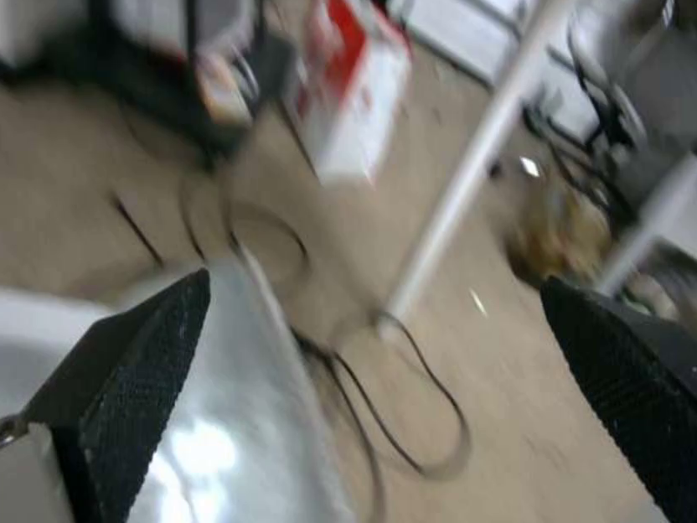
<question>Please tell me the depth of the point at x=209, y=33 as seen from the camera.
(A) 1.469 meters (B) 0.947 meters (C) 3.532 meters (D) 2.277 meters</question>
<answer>(B) 0.947 meters</answer>
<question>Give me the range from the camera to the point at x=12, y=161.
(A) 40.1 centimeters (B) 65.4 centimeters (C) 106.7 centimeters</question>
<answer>(B) 65.4 centimeters</answer>
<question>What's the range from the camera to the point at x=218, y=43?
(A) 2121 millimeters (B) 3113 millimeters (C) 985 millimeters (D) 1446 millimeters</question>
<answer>(C) 985 millimeters</answer>
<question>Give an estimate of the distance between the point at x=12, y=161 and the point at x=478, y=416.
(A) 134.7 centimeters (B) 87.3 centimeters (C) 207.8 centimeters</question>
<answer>(B) 87.3 centimeters</answer>
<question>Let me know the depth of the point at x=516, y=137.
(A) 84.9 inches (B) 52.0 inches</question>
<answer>(A) 84.9 inches</answer>
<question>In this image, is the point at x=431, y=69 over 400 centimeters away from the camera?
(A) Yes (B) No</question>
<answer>(B) No</answer>
